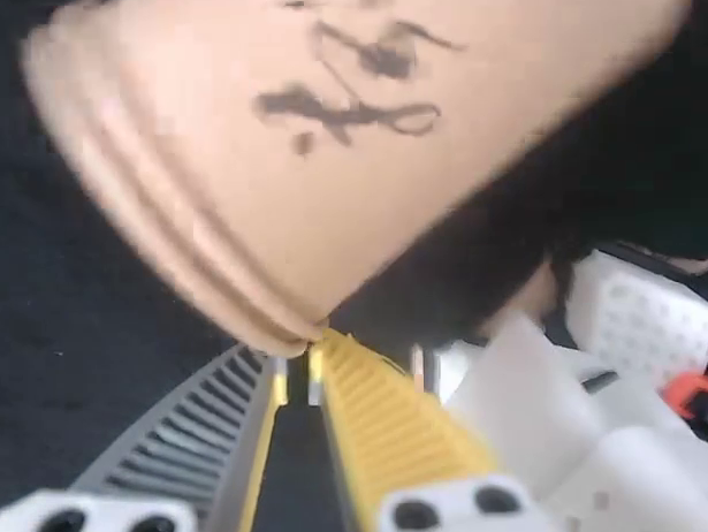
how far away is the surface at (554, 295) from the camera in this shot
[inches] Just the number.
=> 8.4
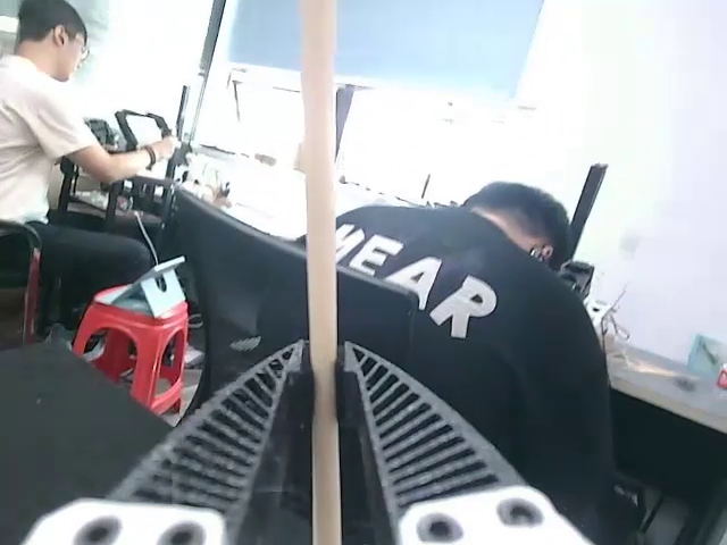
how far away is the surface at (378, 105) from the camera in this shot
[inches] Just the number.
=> 82.0
